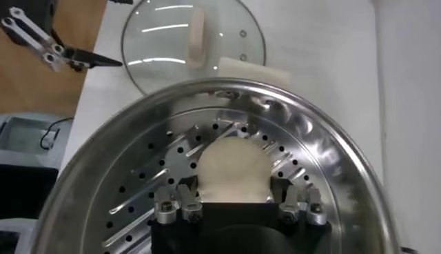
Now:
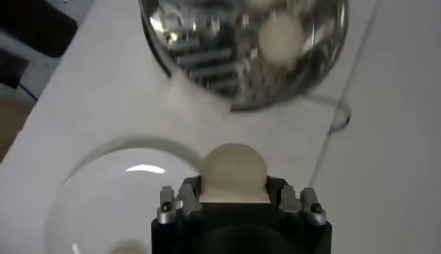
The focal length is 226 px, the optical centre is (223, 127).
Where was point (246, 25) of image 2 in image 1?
hidden
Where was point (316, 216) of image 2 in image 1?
on the gripper
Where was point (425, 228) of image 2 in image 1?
out of view
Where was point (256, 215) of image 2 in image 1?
on the gripper
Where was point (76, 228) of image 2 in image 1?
out of view
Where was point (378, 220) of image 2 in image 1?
out of view
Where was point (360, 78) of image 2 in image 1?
[396, 156]
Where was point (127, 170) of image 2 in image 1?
out of view
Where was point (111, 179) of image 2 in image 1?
out of view
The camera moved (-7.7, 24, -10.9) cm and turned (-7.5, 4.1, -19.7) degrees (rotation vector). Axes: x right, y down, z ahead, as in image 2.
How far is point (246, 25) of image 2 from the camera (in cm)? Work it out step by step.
In image 1: hidden, so can't triangulate
Estimated depth ≈ 36.3 cm
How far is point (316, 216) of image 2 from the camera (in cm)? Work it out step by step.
In image 1: it moves with the camera, so can't triangulate
Estimated depth ≈ 14.5 cm
